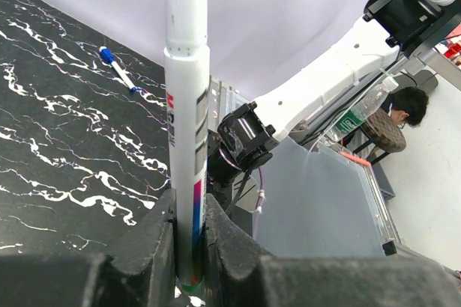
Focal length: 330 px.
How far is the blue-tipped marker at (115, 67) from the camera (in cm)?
64.8
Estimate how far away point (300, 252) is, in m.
0.584
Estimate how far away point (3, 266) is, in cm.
3.3
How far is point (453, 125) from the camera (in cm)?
225.7
